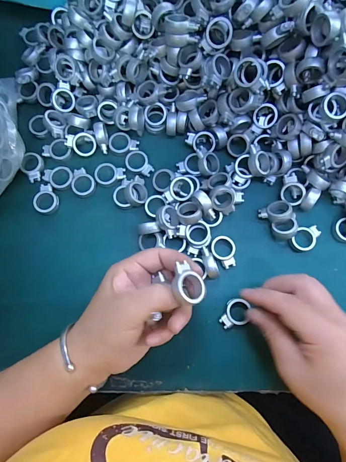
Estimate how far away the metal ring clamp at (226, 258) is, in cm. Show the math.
Endpoints: (225, 236), (225, 269)
Actual size ≈ 3.5 cm
Size in the image = 269 - 236 = 33 px
Focal length ≈ 300 px
Depth = focal length · actual size / size in the image = 300 · 3.5 / 33 = 31.8 cm
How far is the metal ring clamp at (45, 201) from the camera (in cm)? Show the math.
Endpoints: (47, 183), (47, 214)
Actual size ≈ 3.4 cm
Size in the image = 214 - 183 = 31 px
Depth = focal length · actual size / size in the image = 300 · 3.4 / 31 = 32.9 cm
